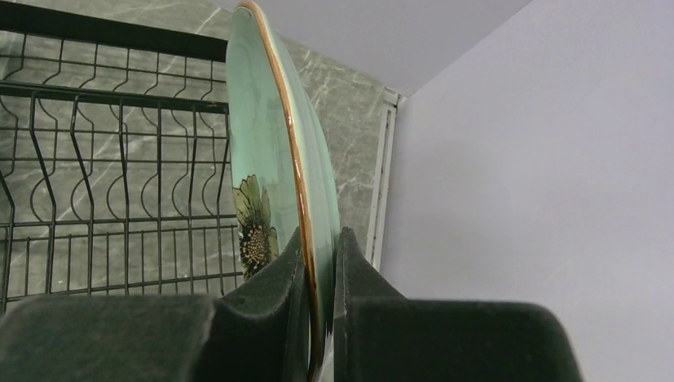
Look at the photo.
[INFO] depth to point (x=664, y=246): 28 centimetres
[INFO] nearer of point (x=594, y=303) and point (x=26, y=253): point (x=594, y=303)
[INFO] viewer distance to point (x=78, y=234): 42 centimetres
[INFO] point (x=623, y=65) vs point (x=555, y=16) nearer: point (x=623, y=65)
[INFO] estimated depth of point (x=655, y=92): 31 centimetres
